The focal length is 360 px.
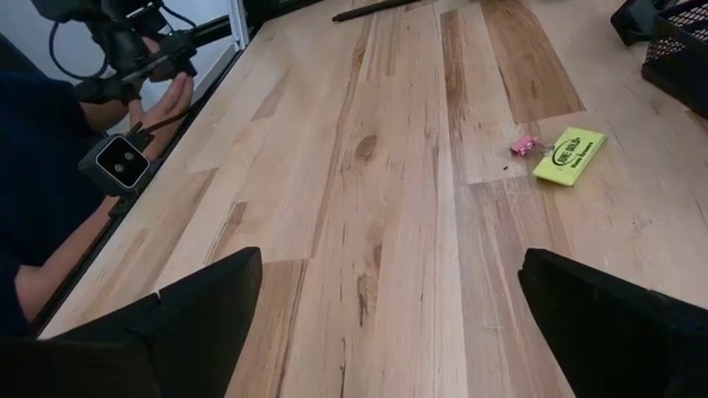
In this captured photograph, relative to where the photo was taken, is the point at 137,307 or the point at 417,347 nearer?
the point at 137,307

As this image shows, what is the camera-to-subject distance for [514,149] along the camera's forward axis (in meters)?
0.23

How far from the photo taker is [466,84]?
299 millimetres

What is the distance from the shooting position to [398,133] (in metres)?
0.29

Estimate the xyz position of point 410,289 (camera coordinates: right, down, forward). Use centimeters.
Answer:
(2.7, 4.8, 19.1)

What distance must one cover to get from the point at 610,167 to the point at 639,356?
163 mm

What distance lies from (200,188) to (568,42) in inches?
13.48

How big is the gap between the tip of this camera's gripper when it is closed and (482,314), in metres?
0.08

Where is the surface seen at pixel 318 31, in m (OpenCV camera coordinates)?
(-0.062, -0.242, 0.518)

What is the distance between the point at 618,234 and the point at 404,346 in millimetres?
116

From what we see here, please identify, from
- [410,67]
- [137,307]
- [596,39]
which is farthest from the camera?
[410,67]

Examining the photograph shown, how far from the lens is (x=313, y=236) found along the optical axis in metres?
0.24

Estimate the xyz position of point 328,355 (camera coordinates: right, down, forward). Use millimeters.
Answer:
(-17, 80, 182)

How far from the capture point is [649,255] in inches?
6.28

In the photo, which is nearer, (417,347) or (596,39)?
(417,347)

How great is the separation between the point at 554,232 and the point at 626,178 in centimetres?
5.1

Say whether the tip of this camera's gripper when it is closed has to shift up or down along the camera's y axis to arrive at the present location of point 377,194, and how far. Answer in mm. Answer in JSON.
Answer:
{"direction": "up", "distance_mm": 22}

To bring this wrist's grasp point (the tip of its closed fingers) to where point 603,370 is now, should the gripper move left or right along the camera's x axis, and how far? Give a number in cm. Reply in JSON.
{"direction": "right", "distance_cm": 4.1}

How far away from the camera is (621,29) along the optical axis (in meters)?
0.25

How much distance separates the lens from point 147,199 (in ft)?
1.18

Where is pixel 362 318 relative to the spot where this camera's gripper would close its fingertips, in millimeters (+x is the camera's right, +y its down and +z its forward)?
(-10, 45, 80)

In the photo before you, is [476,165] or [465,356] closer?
[465,356]

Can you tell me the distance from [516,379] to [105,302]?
0.947 feet

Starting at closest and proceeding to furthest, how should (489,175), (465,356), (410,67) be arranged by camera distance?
(465,356) → (489,175) → (410,67)

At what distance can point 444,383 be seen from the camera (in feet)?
0.51

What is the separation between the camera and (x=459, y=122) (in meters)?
0.27

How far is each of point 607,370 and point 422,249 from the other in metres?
0.13
